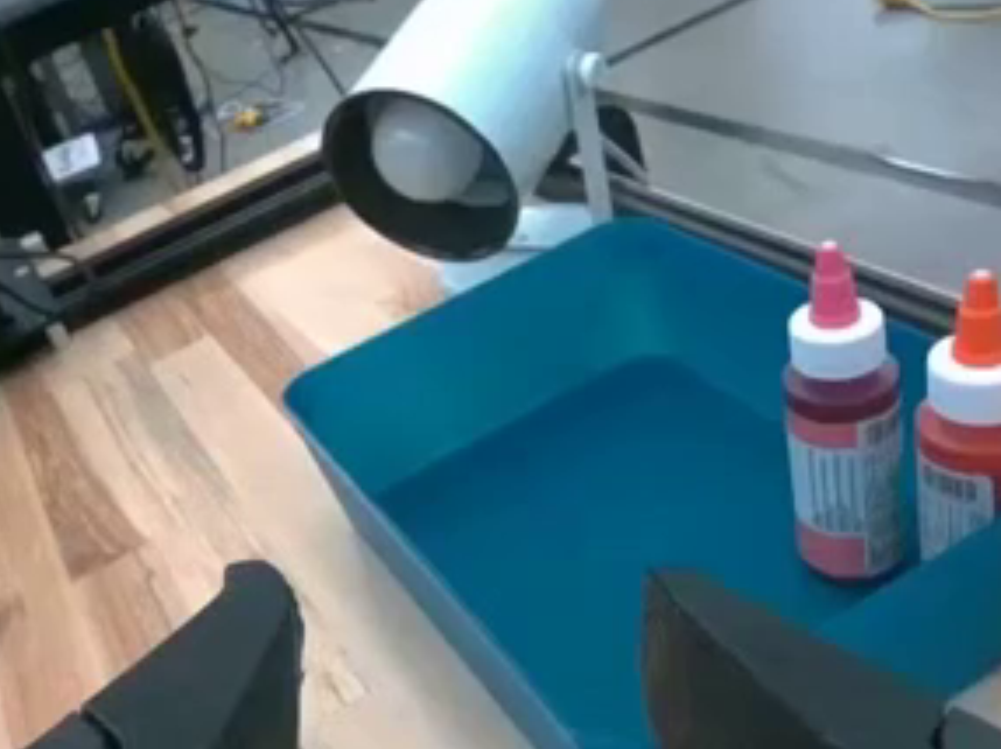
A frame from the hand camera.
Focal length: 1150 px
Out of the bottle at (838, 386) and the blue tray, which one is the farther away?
blue tray
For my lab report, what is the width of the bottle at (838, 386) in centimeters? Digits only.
3.4
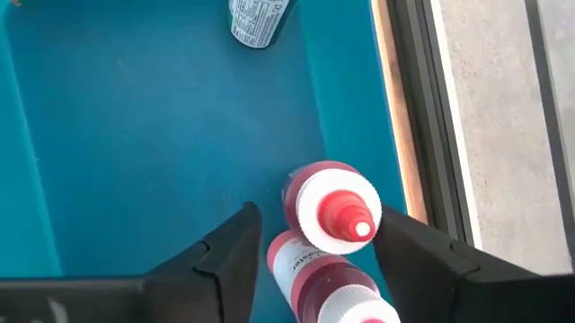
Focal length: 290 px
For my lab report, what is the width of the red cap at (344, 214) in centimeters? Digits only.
1.6
